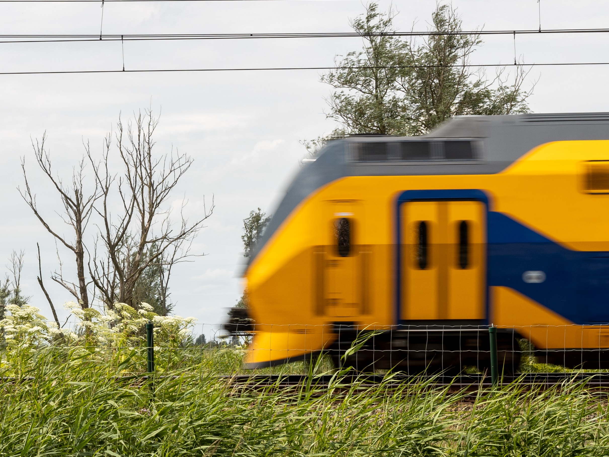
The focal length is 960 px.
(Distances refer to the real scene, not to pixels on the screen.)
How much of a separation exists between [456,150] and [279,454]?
17.9 ft

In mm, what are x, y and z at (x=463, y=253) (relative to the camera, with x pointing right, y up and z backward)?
(1781, -297, -11502)

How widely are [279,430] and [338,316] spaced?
3992mm

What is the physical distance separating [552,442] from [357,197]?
4.26 m

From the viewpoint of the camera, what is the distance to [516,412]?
807 centimetres

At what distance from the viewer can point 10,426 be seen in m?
6.74

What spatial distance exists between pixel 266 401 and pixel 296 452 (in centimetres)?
66

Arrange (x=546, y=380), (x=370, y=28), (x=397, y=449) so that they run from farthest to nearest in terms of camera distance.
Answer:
(x=370, y=28) → (x=546, y=380) → (x=397, y=449)

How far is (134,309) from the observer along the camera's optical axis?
532 inches

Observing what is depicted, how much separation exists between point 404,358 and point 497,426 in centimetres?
370

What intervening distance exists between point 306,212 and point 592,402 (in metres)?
4.02

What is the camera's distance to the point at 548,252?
38.2 feet

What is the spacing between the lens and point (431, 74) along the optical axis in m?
27.5

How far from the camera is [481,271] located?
11.5 meters

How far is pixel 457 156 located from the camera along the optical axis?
459 inches

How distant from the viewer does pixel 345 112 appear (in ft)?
91.3

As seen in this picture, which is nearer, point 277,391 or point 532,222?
point 277,391

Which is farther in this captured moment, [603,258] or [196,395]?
[603,258]

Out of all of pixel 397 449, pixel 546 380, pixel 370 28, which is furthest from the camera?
pixel 370 28

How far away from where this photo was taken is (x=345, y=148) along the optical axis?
1151 cm

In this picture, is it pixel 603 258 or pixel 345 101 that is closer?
pixel 603 258

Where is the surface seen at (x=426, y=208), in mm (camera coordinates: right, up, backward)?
(1357, 229, -11412)

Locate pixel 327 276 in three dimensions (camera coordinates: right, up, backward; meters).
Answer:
(0.25, -0.56, -11.31)
